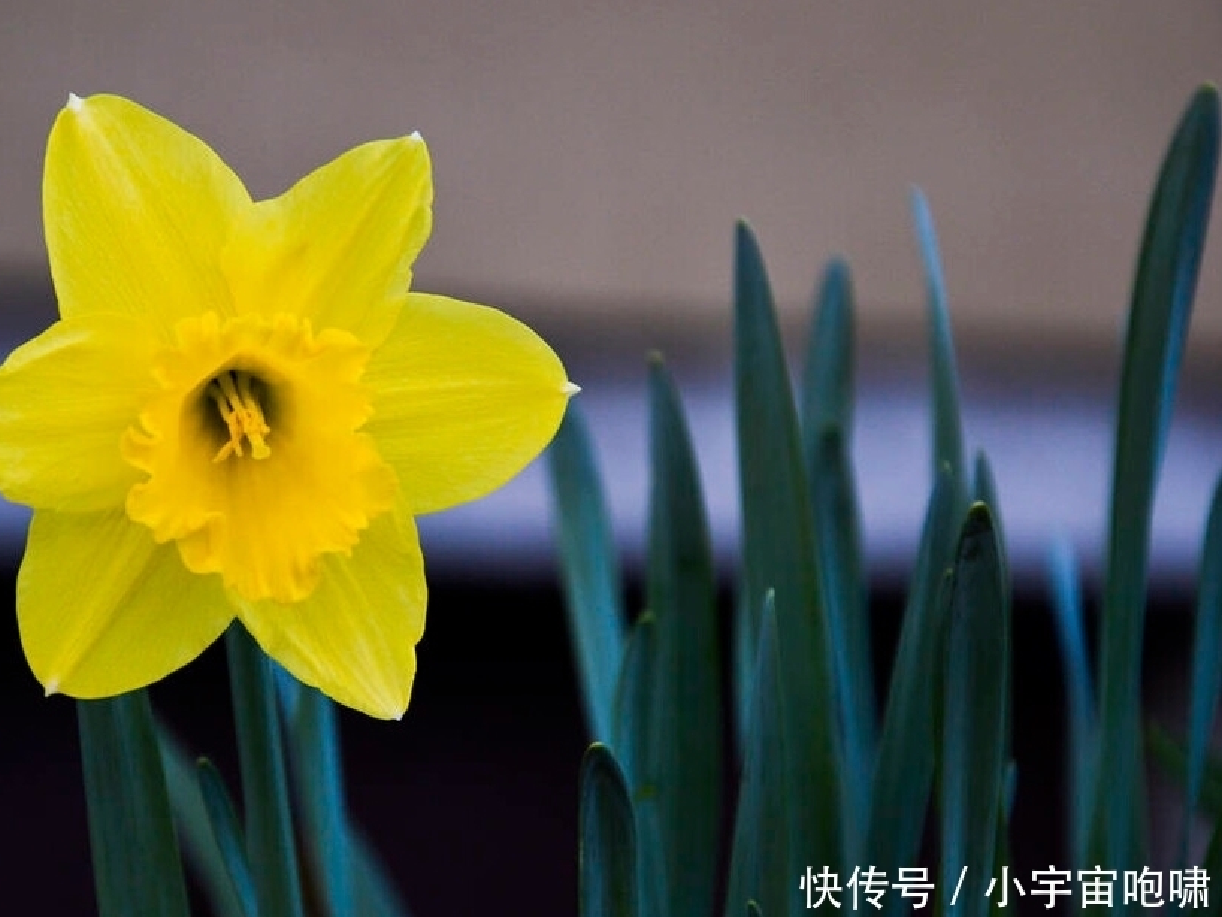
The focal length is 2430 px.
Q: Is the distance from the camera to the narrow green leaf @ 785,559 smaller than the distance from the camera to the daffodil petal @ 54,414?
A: No
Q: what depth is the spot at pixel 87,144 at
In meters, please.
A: I'd estimate 0.331 meters.
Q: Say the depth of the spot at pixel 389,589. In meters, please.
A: 0.339 meters from the camera.
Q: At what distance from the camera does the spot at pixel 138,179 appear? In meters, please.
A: Around 0.334 meters.
